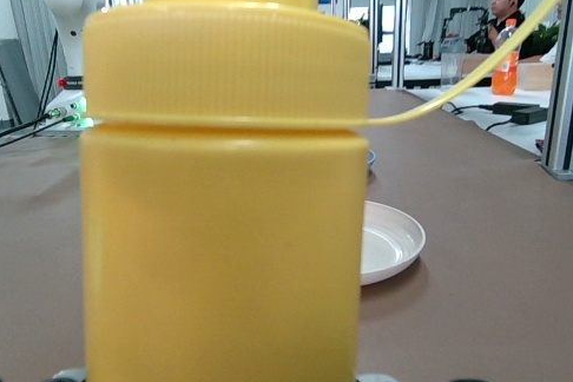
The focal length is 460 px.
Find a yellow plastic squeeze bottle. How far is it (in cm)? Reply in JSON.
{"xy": [225, 173], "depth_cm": 7.4}
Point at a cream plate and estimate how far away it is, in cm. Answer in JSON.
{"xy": [393, 235], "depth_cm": 50.8}
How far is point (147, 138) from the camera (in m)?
0.076
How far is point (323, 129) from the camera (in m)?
0.081
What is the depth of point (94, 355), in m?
0.087
